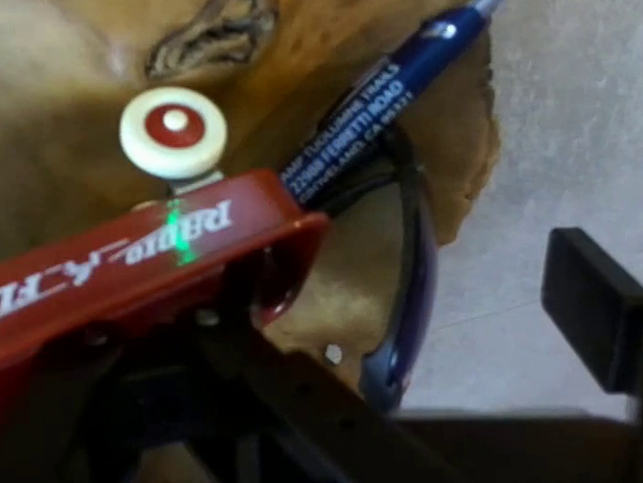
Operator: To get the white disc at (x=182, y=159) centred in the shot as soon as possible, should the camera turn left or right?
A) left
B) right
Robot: A) left
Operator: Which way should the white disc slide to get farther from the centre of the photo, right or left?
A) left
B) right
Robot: A) left
